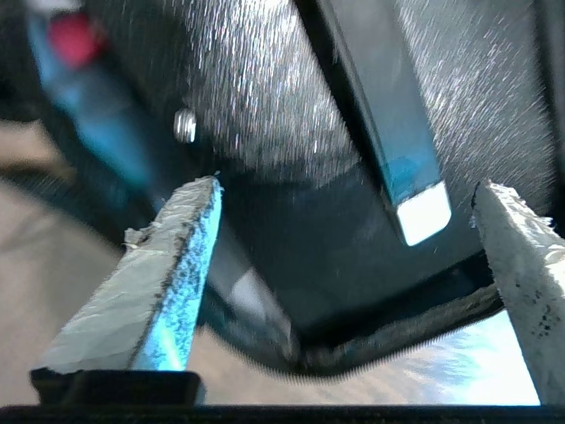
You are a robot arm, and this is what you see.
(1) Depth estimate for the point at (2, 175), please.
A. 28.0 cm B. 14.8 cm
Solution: A
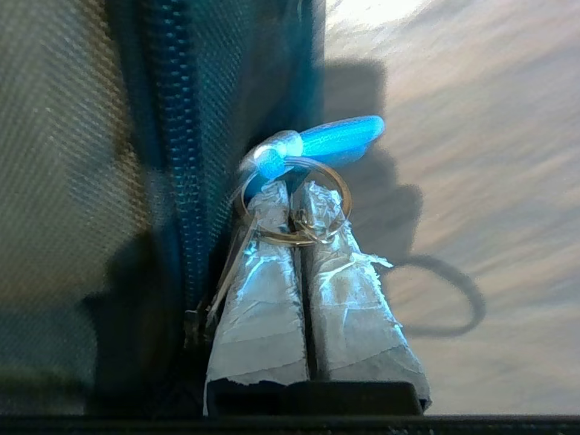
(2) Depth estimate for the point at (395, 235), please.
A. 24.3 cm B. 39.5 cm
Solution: A
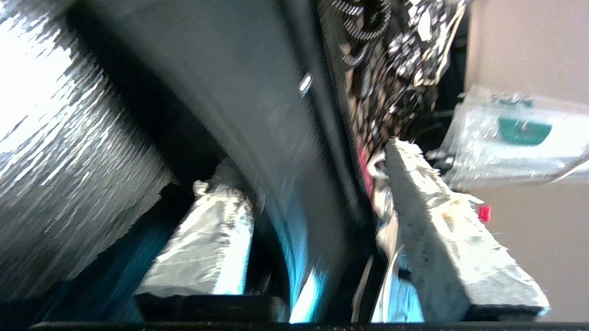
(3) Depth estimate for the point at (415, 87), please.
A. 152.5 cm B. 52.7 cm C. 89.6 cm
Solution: B
